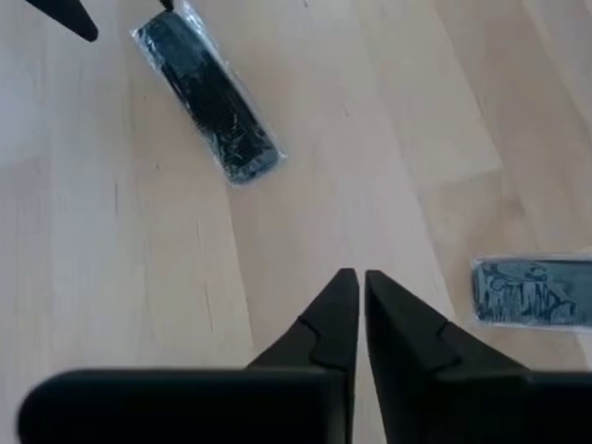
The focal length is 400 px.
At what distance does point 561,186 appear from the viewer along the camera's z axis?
18.6 cm

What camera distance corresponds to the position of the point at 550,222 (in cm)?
18.2

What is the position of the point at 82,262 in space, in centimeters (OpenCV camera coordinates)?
(-10.7, 2.0, 20.9)

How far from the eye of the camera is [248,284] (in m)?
0.19

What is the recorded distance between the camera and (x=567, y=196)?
0.605ft

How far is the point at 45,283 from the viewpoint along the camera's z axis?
20.9 centimetres

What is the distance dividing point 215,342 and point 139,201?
0.08 m

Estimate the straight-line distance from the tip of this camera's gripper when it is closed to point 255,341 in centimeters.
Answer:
9.3

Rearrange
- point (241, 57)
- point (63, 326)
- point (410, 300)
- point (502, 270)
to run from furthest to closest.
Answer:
point (241, 57)
point (63, 326)
point (502, 270)
point (410, 300)

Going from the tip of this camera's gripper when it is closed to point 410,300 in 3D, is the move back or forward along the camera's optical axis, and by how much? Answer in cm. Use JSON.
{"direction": "back", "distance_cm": 2.4}

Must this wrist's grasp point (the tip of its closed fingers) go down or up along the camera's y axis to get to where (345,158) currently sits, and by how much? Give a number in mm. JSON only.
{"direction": "up", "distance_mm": 51}

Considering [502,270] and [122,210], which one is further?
[122,210]

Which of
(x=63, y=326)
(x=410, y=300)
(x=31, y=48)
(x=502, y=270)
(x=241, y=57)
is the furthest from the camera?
(x=31, y=48)

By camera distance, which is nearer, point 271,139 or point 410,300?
point 410,300

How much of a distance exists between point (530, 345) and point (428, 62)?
0.506 feet

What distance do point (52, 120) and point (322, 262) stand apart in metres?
0.18

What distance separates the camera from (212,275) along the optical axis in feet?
0.65

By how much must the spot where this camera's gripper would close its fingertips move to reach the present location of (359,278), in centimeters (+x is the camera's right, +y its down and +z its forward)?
(1.1, 0.8, 7.9)

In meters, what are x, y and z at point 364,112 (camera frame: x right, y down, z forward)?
(0.037, -0.059, 0.213)

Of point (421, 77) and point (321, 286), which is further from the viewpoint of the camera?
point (421, 77)

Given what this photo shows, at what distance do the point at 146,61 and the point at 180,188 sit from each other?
0.09 metres

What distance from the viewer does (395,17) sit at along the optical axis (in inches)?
9.01

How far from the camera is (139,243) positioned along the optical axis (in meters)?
0.21

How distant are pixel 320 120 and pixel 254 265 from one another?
85 millimetres

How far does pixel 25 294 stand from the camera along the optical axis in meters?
0.21

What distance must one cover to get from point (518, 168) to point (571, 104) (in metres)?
0.05

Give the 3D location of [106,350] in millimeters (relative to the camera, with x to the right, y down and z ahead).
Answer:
(-88, 60, 194)
